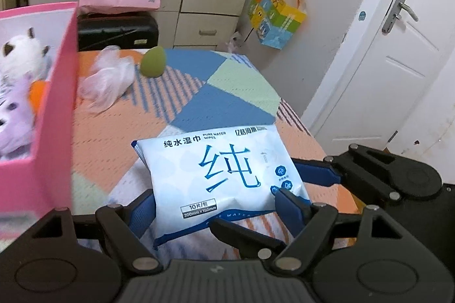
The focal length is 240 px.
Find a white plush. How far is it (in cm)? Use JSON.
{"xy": [21, 56], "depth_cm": 23.2}
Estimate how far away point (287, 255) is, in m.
0.063
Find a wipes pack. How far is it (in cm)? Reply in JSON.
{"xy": [227, 174], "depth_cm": 15.4}
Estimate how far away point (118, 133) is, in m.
0.269
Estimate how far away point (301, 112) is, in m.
0.907
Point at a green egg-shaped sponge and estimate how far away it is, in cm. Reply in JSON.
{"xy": [153, 60], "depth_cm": 34.7}
